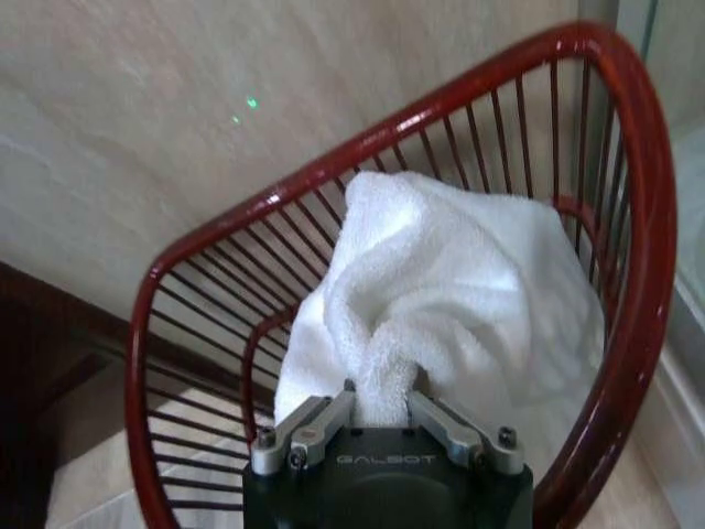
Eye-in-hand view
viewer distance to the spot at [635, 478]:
0.48 metres.
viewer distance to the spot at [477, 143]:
0.28 metres.
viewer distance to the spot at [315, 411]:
0.15 metres.
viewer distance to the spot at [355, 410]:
0.17 metres.
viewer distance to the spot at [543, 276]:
0.30 metres.
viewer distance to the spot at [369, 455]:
0.13 metres.
